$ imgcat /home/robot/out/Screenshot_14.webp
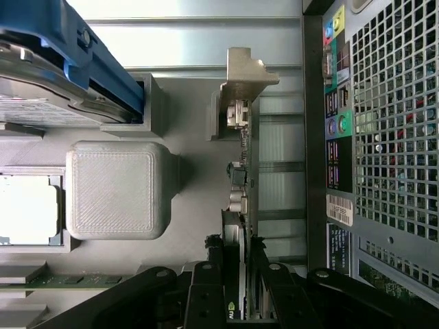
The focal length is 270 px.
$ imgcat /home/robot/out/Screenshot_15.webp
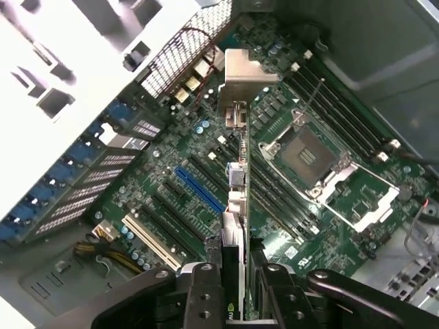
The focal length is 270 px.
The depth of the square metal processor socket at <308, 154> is 31.8 cm.
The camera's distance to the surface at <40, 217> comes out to 20.9 cm.
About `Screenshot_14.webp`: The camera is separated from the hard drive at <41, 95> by 10.3 cm.
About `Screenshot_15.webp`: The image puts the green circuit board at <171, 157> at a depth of 31.6 cm.
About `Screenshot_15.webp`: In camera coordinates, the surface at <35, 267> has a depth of 21.4 cm.
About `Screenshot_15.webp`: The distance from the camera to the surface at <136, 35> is 32.5 cm.
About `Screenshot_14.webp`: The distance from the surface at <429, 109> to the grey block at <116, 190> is 12.5 cm.
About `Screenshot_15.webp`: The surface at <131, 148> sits 26.8 cm from the camera.
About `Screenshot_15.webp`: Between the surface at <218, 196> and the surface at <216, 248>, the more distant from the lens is the surface at <218, 196>.
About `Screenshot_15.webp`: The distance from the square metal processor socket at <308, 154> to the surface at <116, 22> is 28.0 cm.
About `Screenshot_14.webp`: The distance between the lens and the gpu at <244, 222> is 14.6 cm.
